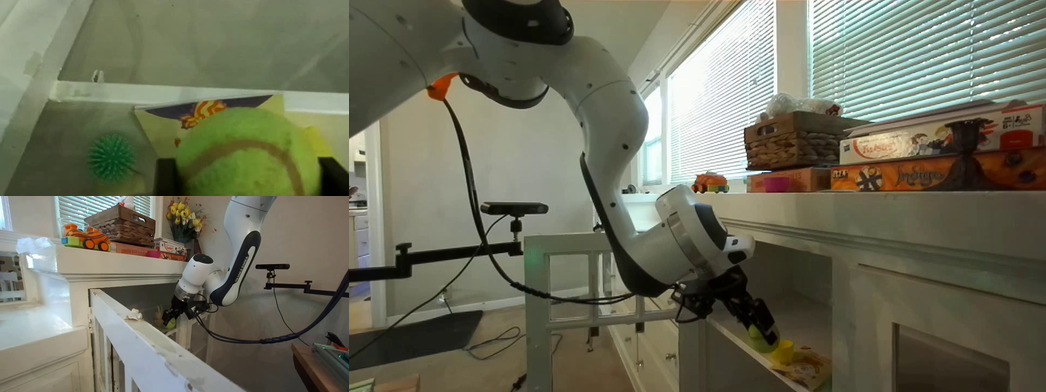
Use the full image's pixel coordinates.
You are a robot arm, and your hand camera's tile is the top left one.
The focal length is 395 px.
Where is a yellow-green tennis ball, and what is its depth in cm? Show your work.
Location: (248, 183)
Edge pixels: (183, 183), (320, 176)
Apparent size = √((320 - 183)² + (183 - 176)²) = 137 px
True size ≈ 5.3 cm
Distance = focal length × true size / apparent size = 395 × 5.3 / 137 = 15.3 cm
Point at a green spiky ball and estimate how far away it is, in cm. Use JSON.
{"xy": [112, 157], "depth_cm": 30.1}
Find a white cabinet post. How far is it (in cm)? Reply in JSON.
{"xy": [5, 86], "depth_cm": 25.7}
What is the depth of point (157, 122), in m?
0.285
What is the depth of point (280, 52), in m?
0.558
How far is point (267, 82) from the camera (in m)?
0.603
